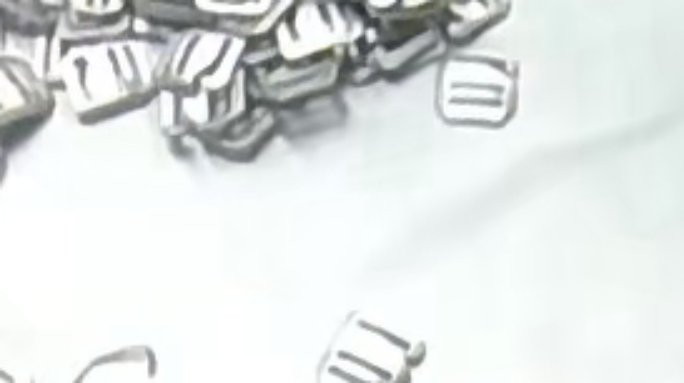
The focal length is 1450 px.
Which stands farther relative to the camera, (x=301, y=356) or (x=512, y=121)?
(x=512, y=121)

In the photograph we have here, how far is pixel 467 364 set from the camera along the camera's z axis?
1.662ft

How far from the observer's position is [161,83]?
0.580m

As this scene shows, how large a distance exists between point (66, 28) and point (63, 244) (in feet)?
0.331

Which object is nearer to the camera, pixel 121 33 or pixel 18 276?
pixel 18 276

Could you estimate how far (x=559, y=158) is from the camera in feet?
1.810

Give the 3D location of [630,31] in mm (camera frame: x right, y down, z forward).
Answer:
(117, -65, 589)

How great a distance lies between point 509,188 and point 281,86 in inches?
3.91

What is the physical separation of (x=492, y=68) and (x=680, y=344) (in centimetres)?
14.1

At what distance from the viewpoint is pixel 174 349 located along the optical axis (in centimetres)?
51.7

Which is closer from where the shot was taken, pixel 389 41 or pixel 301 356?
pixel 301 356

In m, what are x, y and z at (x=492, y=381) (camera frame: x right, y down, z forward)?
(0.052, 0.066, 0.503)

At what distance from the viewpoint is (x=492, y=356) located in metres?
0.507

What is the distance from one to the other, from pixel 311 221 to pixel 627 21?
6.24 inches

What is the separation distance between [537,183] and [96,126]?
0.578 ft

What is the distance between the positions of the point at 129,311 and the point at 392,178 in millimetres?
111

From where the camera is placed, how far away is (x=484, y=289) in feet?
1.714

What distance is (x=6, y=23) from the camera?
2.005 feet

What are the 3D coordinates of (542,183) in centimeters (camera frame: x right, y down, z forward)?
(7.5, -0.3, 54.5)

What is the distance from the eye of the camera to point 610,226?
0.534 metres

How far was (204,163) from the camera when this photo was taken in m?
0.567
